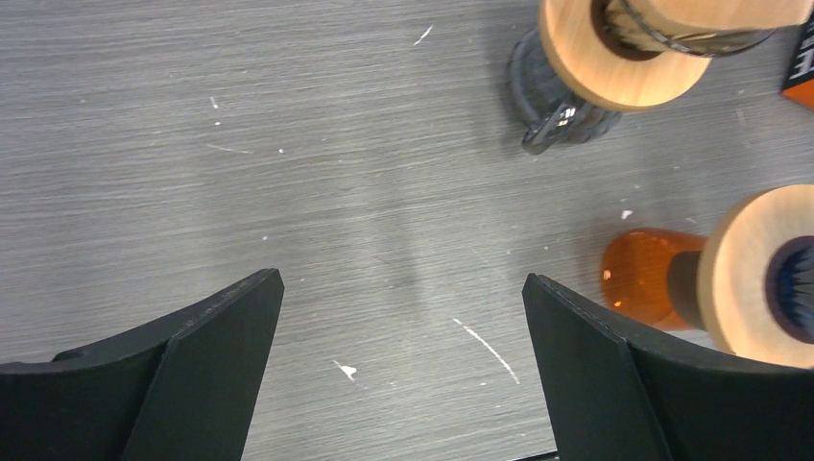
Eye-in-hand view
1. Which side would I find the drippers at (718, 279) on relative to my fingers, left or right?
right
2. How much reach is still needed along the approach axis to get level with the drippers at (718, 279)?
4.3 centimetres
